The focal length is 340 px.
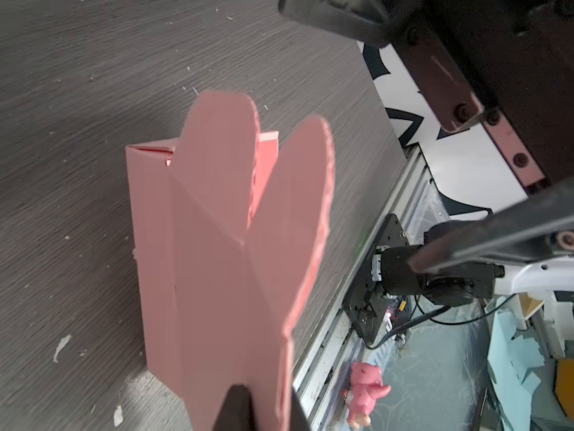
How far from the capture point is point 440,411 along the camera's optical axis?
0.577 m

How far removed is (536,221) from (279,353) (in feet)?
0.221

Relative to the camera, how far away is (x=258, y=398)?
0.270ft

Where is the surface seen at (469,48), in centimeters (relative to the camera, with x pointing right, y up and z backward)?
(7.5, 6.5, -14.9)

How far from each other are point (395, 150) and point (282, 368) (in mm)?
612

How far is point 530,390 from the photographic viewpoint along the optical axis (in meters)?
0.913

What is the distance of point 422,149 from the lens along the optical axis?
71.6cm

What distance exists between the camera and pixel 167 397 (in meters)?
0.257

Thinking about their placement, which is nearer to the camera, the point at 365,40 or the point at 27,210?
the point at 365,40

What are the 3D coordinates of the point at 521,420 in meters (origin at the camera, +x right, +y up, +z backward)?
(0.511, -0.422, -0.814)

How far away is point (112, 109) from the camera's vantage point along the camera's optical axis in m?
0.258

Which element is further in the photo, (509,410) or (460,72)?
(509,410)

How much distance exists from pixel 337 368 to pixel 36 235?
336 millimetres

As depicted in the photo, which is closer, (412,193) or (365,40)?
(365,40)

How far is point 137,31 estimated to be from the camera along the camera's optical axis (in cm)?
28.6

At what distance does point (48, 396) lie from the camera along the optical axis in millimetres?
201

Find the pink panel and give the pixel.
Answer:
(222, 246)

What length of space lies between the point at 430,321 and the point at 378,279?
0.190m
